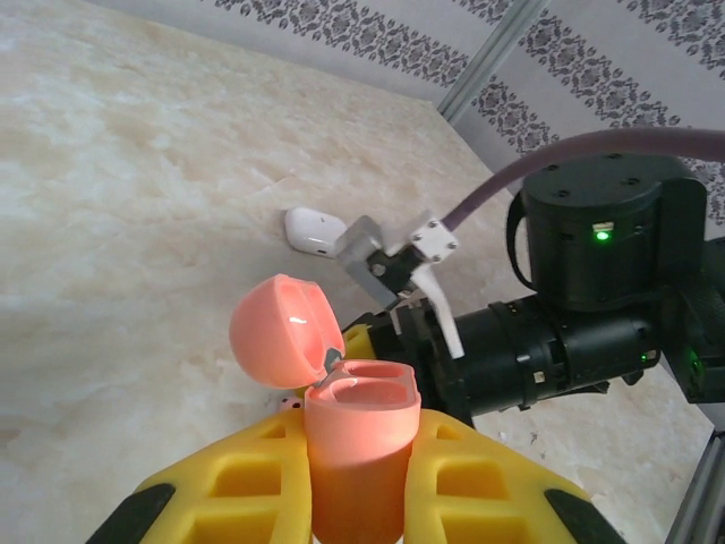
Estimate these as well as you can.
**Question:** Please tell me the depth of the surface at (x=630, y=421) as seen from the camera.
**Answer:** around 0.492 m

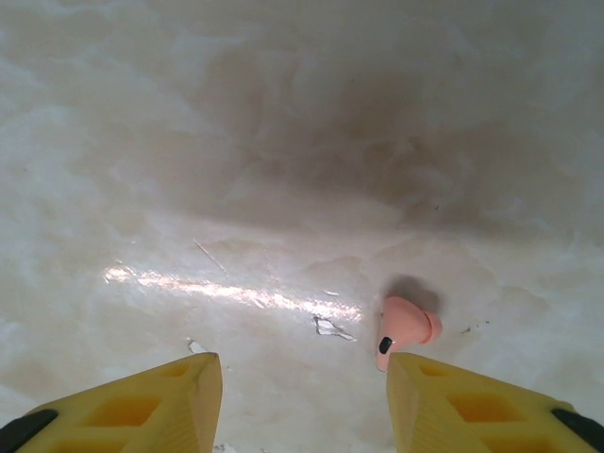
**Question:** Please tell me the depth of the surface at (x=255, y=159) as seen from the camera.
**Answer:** around 0.121 m

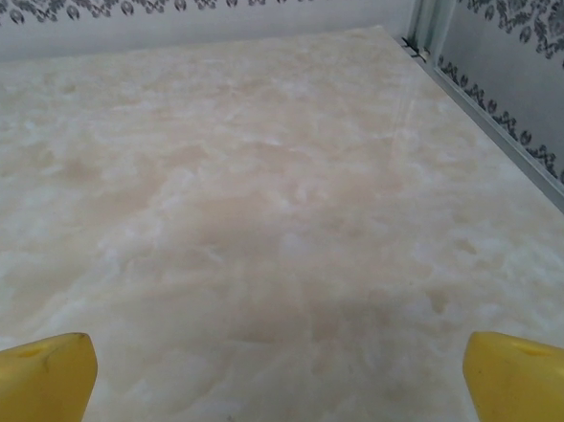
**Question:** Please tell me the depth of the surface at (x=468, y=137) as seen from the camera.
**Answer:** around 0.318 m

